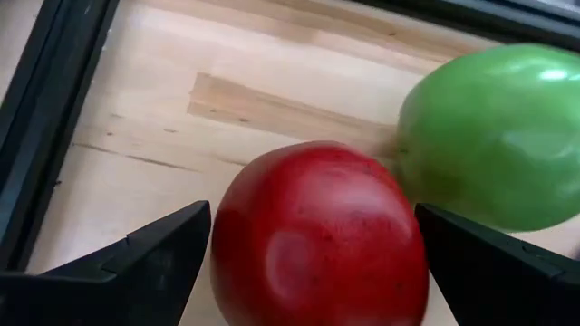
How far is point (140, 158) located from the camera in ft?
0.48

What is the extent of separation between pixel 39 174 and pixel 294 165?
0.12 meters

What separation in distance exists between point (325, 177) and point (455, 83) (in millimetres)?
74

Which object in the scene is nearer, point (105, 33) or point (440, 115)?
point (440, 115)

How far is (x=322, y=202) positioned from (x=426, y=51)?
15.1 centimetres

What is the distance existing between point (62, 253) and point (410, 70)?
0.21m

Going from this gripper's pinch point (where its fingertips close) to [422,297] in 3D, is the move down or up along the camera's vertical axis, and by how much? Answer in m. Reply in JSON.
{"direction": "down", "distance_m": 0.018}

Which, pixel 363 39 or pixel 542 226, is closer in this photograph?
pixel 542 226

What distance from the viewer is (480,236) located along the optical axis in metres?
0.08

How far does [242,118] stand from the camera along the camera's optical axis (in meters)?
0.16

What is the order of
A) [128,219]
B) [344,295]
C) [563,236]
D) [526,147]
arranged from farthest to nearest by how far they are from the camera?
1. [563,236]
2. [128,219]
3. [526,147]
4. [344,295]

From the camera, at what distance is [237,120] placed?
0.518 feet

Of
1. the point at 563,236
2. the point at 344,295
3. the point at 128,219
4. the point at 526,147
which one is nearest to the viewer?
the point at 344,295

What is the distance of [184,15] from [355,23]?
10.1 cm

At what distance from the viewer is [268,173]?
0.293ft

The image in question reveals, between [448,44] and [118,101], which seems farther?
[448,44]

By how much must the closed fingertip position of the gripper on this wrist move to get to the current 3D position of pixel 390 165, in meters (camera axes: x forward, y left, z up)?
(0.057, -0.046, 0.019)

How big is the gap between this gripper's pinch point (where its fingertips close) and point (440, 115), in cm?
6.4

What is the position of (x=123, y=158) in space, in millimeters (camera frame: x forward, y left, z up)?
(145, 84, 4)

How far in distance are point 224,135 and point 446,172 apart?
0.351 feet

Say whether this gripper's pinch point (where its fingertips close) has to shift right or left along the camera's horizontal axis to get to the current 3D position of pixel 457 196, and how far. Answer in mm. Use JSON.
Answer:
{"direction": "right", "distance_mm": 59}

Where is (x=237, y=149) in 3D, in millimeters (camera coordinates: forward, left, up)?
(155, 28, 8)

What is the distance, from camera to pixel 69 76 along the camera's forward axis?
0.14 meters

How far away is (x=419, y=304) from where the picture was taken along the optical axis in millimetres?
80

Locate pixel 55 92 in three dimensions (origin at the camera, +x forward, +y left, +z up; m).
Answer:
(0.139, 0.113, 0.035)

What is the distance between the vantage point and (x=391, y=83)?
6.91 inches

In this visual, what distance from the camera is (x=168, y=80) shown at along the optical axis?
6.12 inches
